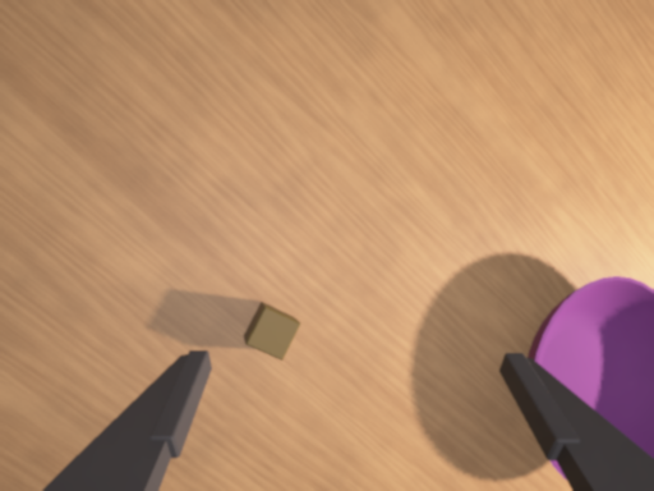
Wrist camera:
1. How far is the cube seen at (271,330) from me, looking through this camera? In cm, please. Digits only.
22.1
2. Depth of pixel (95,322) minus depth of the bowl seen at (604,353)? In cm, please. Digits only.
-10.8
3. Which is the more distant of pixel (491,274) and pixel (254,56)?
pixel (491,274)
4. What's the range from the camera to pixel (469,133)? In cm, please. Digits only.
29.5
